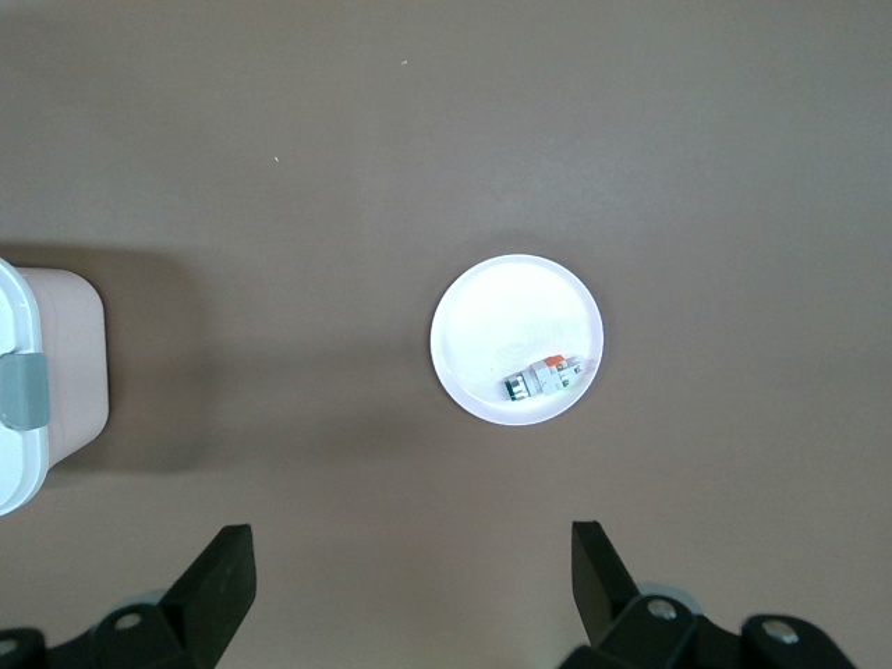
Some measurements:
Say whether the arm needs to shift left or right to align with the grey latch. -> left
how much further forward from the jaw tips to the grey latch -> approx. 0.286 metres
